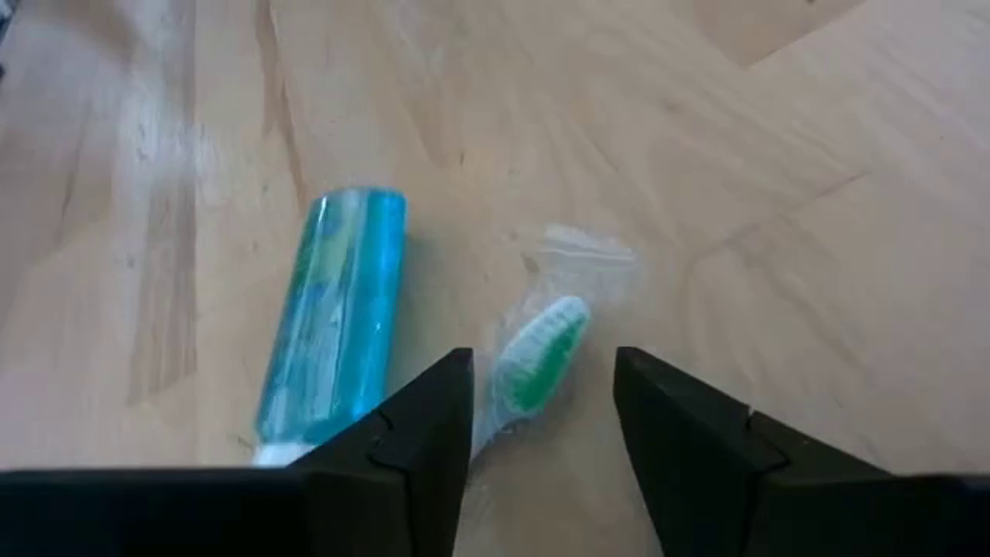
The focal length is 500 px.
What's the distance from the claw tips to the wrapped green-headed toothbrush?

About 0.003 m

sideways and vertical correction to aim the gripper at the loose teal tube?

Left 0.049 m, up 0.006 m

